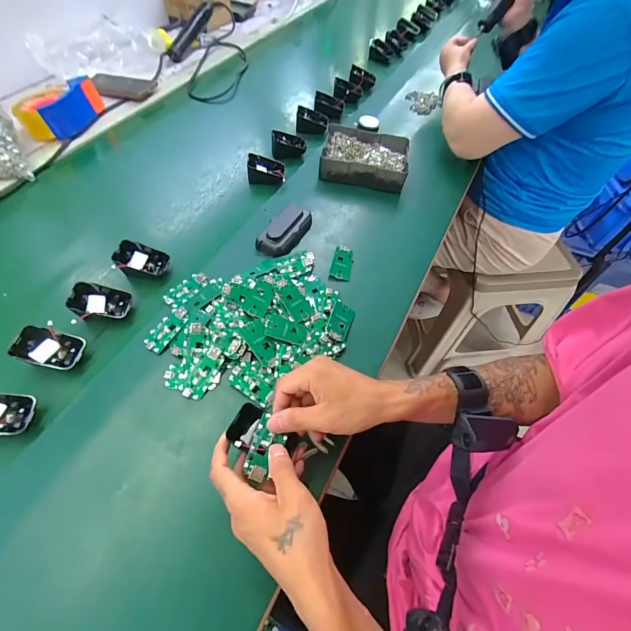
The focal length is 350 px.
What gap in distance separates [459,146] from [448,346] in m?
0.59

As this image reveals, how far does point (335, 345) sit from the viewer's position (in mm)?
453

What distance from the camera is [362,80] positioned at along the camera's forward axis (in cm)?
83.6

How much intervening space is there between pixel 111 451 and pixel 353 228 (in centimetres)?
48.4

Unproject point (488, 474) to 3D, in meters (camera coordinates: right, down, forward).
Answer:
(0.197, 0.182, 0.397)

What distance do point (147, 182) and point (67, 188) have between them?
16.4cm

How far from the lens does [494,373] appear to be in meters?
0.39

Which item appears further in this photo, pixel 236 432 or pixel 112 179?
pixel 112 179

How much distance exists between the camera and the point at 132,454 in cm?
37.5

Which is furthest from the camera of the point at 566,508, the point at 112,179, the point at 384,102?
the point at 384,102

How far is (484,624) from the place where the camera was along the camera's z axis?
295mm

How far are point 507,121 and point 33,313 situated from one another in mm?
934

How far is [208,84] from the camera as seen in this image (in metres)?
0.88

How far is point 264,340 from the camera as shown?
0.44 meters

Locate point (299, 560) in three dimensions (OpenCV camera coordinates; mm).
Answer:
(-12, 185, 262)

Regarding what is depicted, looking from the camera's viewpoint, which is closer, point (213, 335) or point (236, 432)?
point (236, 432)

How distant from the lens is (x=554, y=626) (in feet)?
0.72

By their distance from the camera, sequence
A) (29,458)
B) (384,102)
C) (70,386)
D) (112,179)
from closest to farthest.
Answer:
1. (29,458)
2. (70,386)
3. (112,179)
4. (384,102)

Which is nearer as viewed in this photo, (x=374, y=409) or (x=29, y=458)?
(x=374, y=409)

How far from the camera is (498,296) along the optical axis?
914 millimetres

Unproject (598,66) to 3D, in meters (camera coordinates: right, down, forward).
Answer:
(0.426, -0.375, 0.526)

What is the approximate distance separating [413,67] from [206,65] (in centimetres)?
57.0

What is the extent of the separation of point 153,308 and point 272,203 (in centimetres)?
26.9
